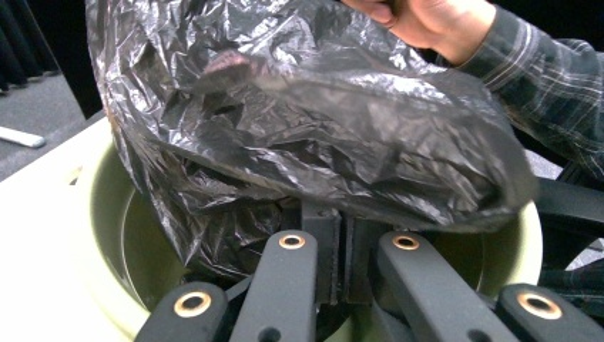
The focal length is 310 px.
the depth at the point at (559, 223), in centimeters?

43.4

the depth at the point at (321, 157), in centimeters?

8.0

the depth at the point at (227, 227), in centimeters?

10.4

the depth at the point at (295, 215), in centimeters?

9.1

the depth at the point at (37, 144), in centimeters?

153.8

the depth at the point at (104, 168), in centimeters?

14.5

